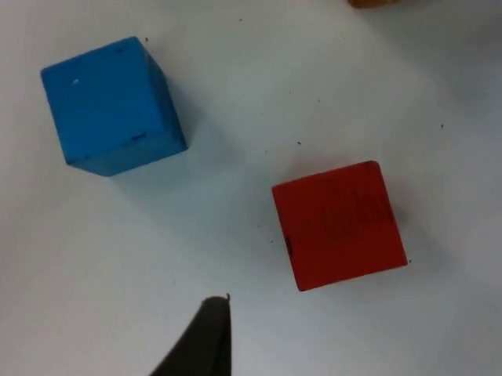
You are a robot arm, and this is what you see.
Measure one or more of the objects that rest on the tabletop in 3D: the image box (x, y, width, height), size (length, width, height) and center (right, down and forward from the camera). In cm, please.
1. blue cube: [42, 38, 145, 138]; [5.2, 5.0, 4.8]; [-6.6, -3.8, 25.0] cm

